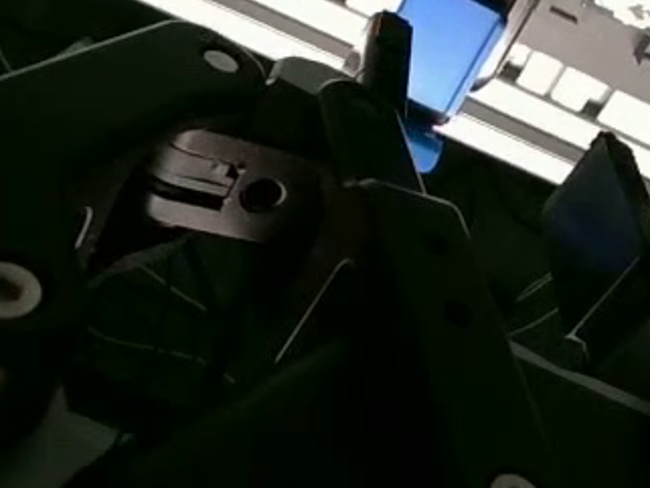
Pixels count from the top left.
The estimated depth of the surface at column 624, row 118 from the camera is 32.9 cm.
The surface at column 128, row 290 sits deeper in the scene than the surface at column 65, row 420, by 146.1 cm.
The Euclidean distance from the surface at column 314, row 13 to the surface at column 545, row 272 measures 115.4 cm.
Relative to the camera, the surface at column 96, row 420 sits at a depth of 7.5 cm.
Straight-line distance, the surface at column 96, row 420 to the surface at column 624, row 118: 30.2 cm.
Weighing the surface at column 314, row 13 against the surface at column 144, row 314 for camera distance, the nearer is the surface at column 314, row 13.
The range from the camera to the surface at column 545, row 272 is 140.1 cm.
